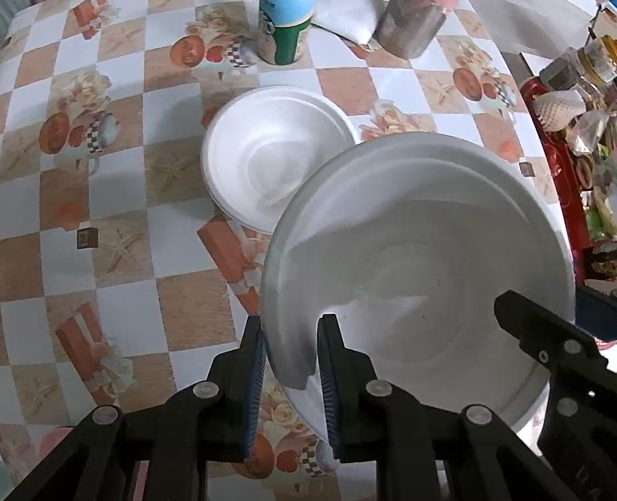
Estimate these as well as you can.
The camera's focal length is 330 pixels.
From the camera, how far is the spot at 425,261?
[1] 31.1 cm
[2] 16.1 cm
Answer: [2]
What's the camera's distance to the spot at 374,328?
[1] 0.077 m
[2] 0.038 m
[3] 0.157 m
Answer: [3]
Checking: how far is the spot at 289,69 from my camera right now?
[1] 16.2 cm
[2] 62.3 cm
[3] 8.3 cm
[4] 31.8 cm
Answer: [4]
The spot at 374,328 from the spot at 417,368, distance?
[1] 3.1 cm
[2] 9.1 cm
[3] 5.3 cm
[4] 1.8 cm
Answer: [1]
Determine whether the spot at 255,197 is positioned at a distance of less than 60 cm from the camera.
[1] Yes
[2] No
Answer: [1]
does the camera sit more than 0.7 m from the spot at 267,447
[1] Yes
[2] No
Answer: [2]
